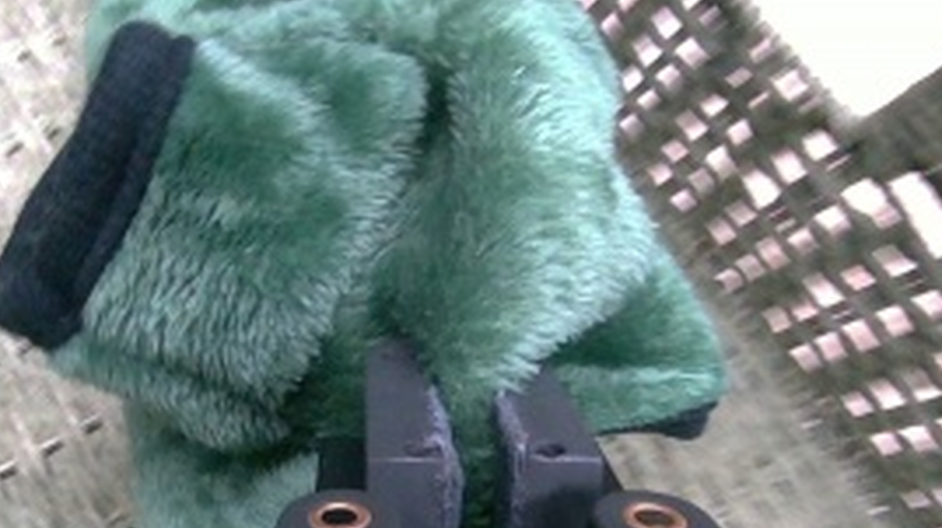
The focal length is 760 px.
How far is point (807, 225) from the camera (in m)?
0.173
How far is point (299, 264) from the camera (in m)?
0.118
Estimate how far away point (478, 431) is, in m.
0.092
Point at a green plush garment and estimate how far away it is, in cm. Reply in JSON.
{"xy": [334, 183], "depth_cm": 11.6}
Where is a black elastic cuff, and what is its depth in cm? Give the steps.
Position in the image: (85, 201)
Edge pixels: (17, 334), (166, 37)
Size in the image = sqrt((166 - 17)^2 + (334 - 37)^2) = 332 px
True size ≈ 4.9 cm
Depth = focal length * true size / size in the image = 760 * 4.9 / 332 = 11.2 cm
